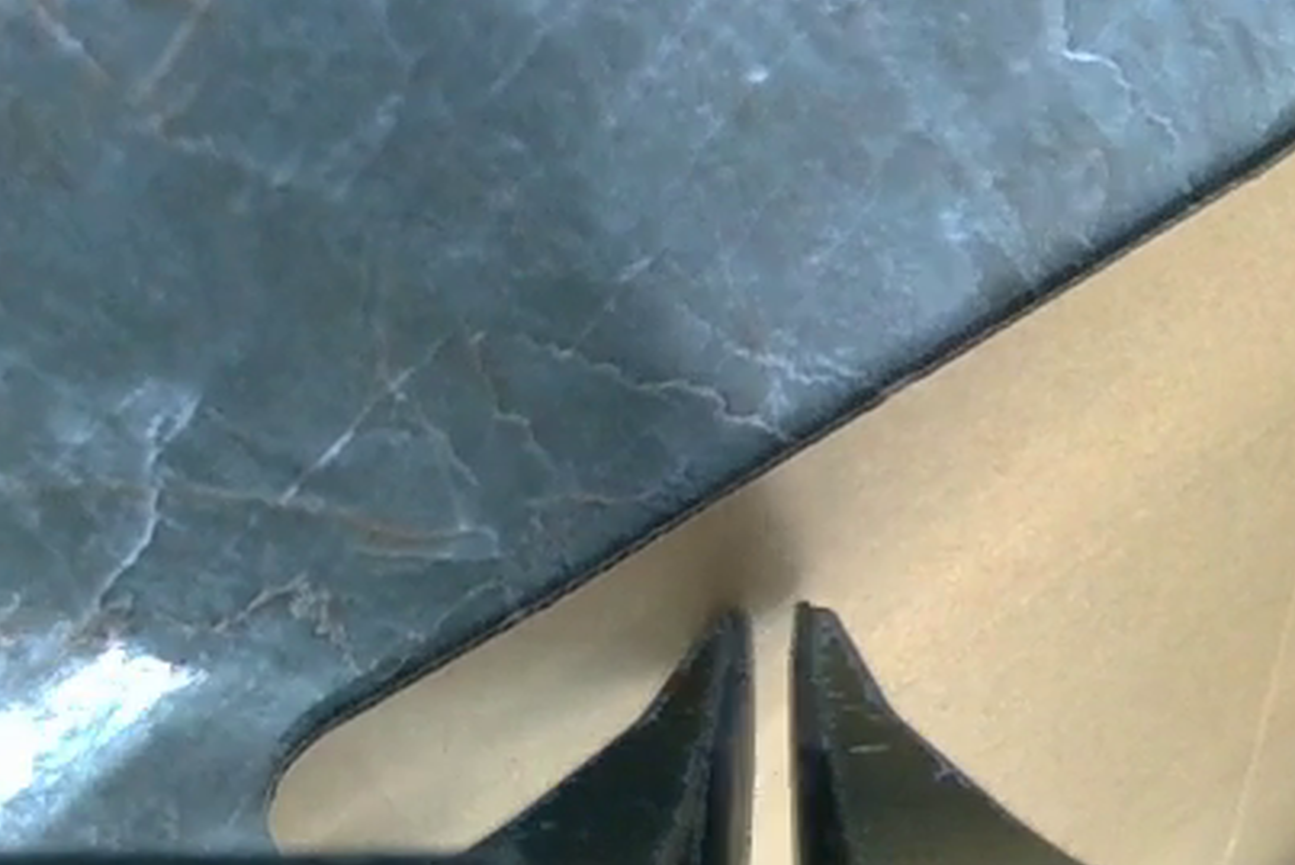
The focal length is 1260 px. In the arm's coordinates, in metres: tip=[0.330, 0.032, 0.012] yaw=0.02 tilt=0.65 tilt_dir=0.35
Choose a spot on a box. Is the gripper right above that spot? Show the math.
Box: pixel (1248, 583)
Where the gripper would land: (738, 619)
Offset right in the image ≈ 0.113 m
Offset up in the image ≈ -0.054 m (measured in the arm's xy plane; from this camera angle, the point appears above the landing spot)
Image right, in the arm's axes = (cos(yaw), sin(yaw)) = (cos(0.02), sin(0.02)) = (1.000, 0.020)
Image up, in the arm's axes = (-sin(yaw), cos(yaw)) = (-0.020, 1.000)
Move = offset right × image right + offset up × image up = 0.113 × (1.000, 0.020) + (-0.054) × (-0.020, 1.000) = (0.114, -0.052) m
Goal = tip + move = (0.330, 0.032) + (0.114, -0.052) = (0.444, -0.020) m
Distance to move = √(0.114² + (-0.052)²) = 0.125 m
Lined up (within 0.02 m)? 0.125 ≥ 0.02, so no
